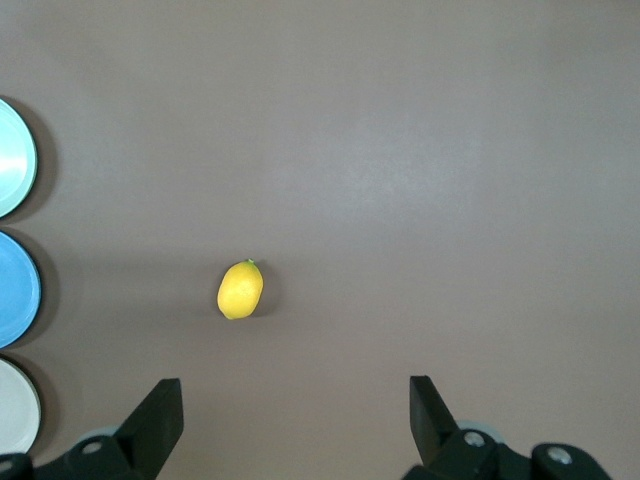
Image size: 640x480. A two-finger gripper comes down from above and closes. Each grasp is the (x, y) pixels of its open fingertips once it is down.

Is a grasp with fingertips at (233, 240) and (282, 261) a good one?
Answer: No

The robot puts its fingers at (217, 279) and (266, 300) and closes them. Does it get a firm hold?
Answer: Yes

